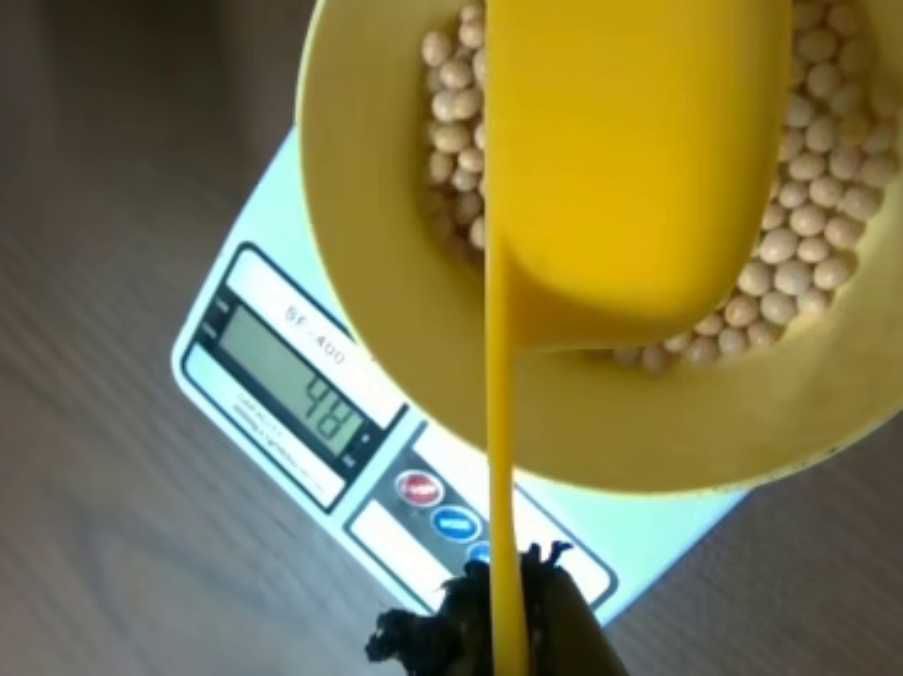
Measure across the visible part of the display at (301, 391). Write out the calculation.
Actual size ≈ 5.1 cm
Edges: (229, 323), (351, 438)
Size in the image = √((351 − 229)² + (438 − 323)²) = 168 px
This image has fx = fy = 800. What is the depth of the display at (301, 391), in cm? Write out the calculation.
Depth = focal length × actual size / size in the image = 800 × 5.1 / 168 = 24.3 cm
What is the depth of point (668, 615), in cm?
22.9
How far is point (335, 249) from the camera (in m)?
0.152
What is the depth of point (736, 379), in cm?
16.0
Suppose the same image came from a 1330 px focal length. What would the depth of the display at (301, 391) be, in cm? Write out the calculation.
Depth = focal length × actual size / size in the image = 1330 × 5.1 / 168 = 40.4 cm
